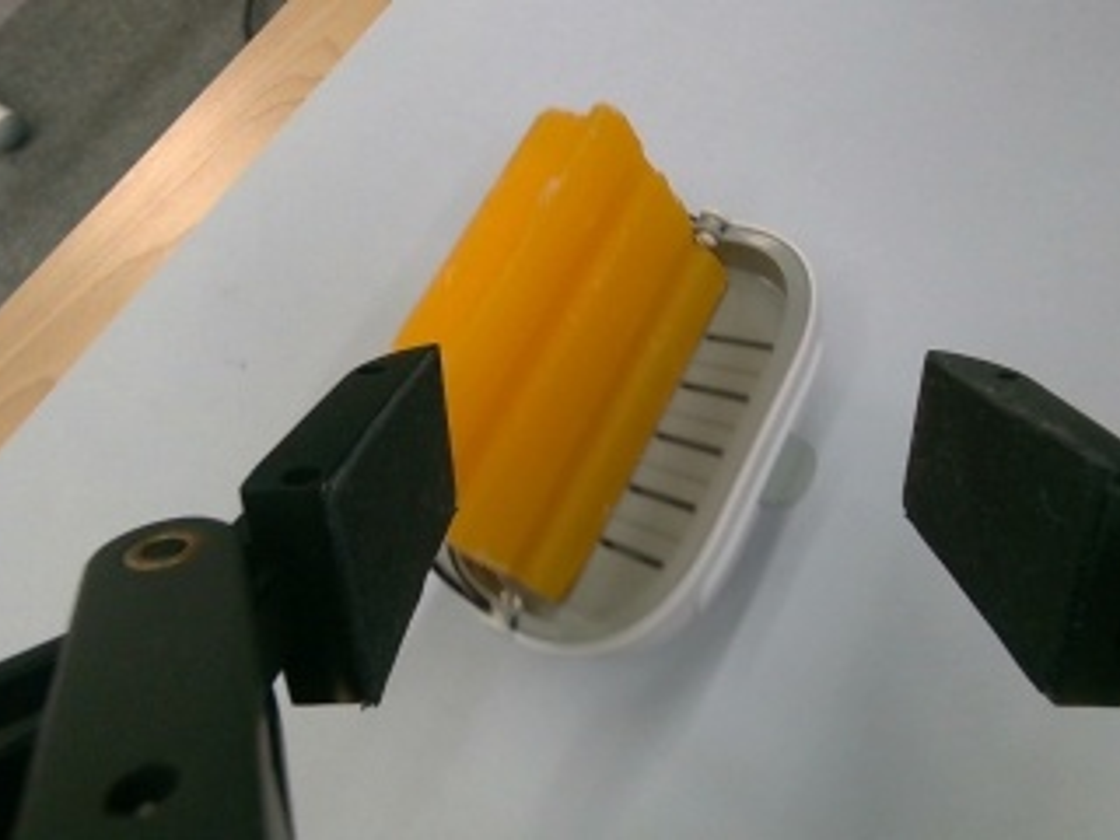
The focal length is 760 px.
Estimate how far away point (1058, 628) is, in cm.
8.1
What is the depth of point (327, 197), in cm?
28.9
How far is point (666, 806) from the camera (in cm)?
21.6
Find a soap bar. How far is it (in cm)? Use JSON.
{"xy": [572, 299], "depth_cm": 20.1}
